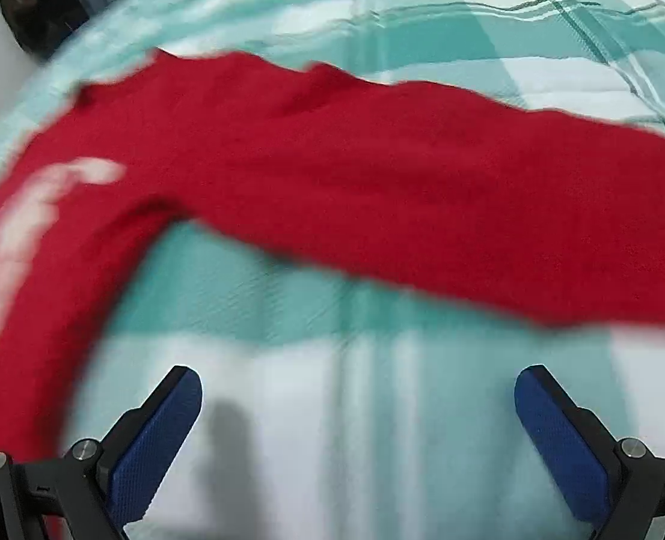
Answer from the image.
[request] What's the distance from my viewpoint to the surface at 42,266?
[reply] 18.1 centimetres
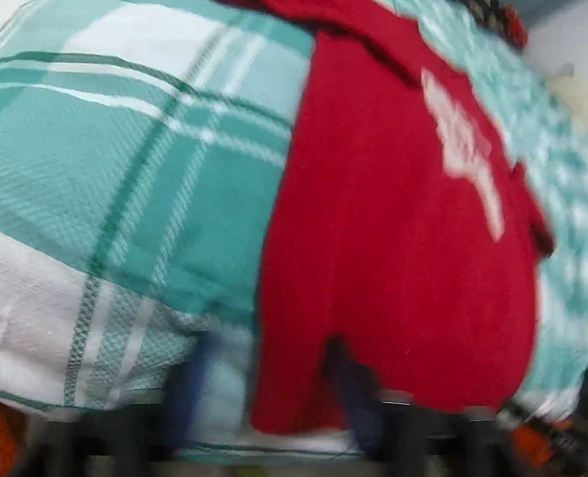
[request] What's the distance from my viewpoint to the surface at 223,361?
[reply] 9.3 centimetres
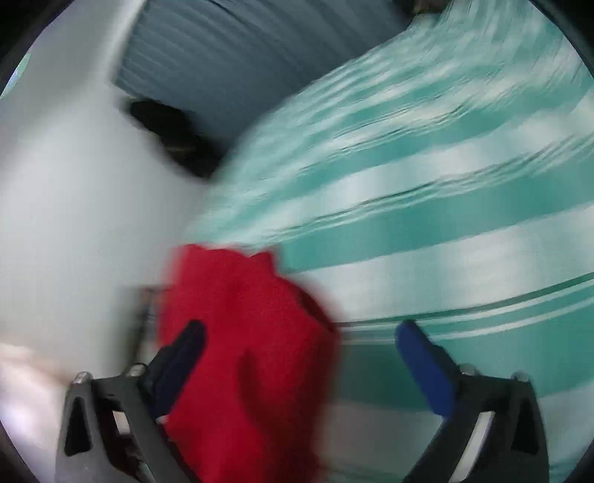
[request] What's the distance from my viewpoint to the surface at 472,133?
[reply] 23.1 centimetres
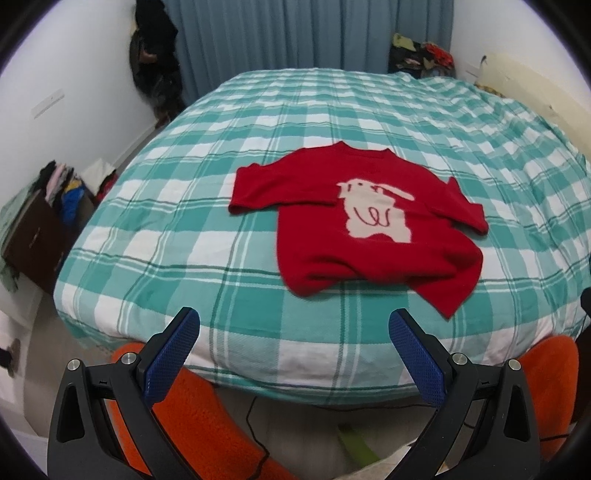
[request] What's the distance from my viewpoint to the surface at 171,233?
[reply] 39.8 centimetres
